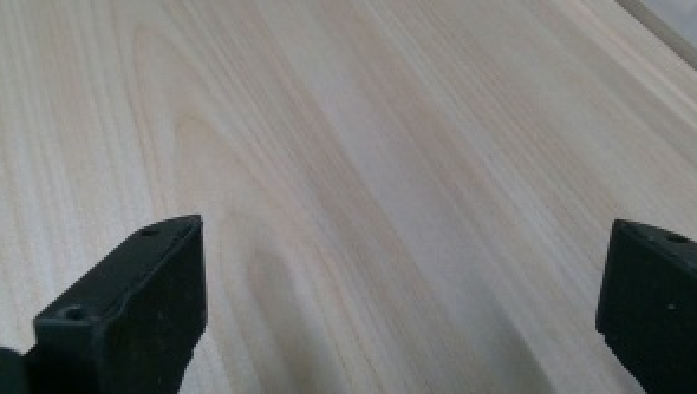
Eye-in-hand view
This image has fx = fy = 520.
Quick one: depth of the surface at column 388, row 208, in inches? About 5.5 in from the camera.
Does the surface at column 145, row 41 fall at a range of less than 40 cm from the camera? Yes
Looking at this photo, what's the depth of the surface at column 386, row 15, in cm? Maybe 17.4 cm.
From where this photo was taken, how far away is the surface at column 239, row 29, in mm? Somewhere near 173 mm.
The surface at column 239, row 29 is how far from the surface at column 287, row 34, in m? It comes to 0.016 m.
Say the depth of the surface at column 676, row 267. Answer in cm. It's about 7.0 cm away.
